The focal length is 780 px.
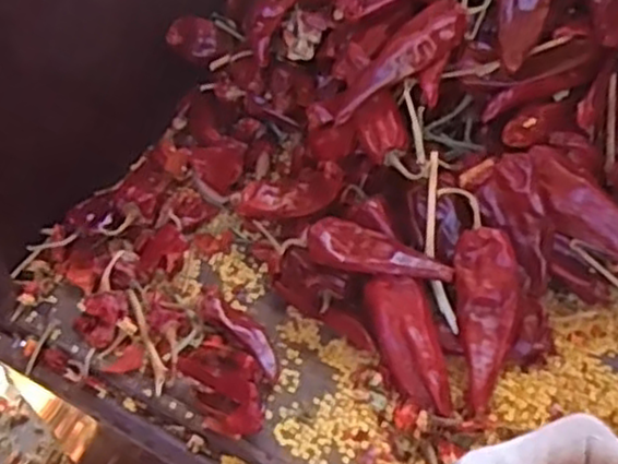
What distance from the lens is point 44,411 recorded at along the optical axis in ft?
2.870

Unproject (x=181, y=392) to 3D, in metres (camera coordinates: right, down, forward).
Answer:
(-0.069, 0.087, 0.424)

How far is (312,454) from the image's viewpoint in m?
0.396

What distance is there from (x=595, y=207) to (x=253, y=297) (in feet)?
0.664

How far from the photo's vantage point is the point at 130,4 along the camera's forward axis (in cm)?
52.7

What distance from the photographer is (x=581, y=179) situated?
0.426 meters

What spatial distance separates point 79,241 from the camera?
493 mm

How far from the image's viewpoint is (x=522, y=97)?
17.75 inches

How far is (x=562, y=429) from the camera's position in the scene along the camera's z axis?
0.979 feet

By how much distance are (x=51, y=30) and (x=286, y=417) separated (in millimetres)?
267

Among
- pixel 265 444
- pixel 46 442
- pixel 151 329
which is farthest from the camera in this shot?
pixel 46 442

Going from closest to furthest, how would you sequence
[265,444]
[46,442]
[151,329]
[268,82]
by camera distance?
[265,444] → [151,329] → [268,82] → [46,442]

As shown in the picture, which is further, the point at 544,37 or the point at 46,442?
the point at 46,442

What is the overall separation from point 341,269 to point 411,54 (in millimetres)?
129

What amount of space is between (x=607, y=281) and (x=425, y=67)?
0.156 meters

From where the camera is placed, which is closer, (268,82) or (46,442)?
(268,82)

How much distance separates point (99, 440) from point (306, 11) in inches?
21.80

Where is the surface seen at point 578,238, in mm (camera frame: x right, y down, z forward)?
(149, 3, 433)

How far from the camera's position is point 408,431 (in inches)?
15.50

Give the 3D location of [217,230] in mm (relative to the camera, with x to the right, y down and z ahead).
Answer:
(-60, -1, 507)

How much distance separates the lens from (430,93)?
1.458ft

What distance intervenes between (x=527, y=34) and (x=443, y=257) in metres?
0.134

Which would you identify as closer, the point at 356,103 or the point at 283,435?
the point at 283,435
